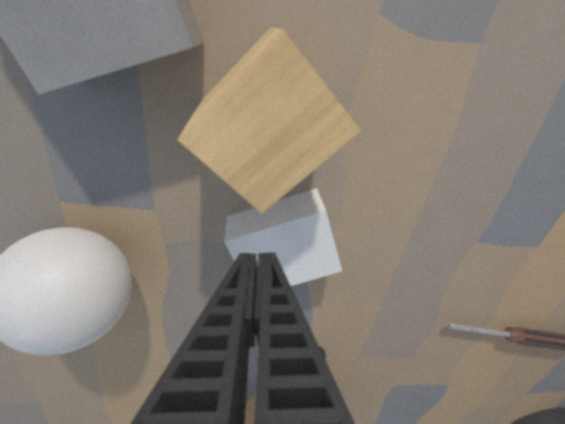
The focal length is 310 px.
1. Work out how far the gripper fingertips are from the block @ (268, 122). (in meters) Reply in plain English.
I'd put it at 0.064 metres.
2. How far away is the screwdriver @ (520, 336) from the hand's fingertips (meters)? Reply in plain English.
I'd put it at 0.220 metres.
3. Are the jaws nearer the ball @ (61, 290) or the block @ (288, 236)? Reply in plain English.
My pick is the block.
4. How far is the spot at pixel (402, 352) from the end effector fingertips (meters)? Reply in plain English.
That's about 0.176 metres.
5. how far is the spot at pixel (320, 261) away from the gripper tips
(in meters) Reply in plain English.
The fingertips are 0.041 metres from the spot at pixel (320, 261).
